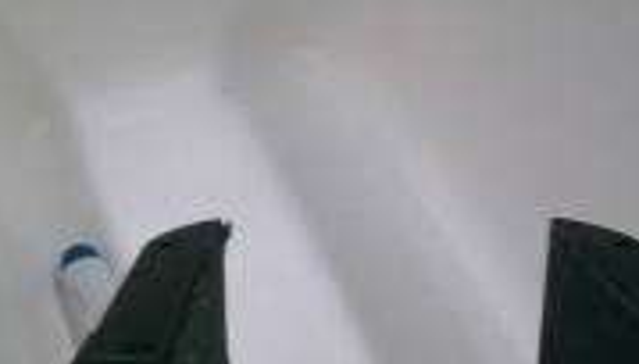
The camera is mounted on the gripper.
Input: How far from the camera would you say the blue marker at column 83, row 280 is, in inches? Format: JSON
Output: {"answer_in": 10.5}
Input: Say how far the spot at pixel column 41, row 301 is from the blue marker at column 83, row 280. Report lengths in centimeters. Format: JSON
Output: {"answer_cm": 1.7}
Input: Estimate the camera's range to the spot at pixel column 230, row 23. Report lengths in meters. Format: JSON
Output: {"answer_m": 0.335}
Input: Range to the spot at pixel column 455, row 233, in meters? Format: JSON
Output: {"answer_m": 0.299}
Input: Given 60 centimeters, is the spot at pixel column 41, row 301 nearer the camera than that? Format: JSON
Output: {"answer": true}
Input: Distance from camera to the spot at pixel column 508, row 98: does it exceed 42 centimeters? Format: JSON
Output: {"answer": false}
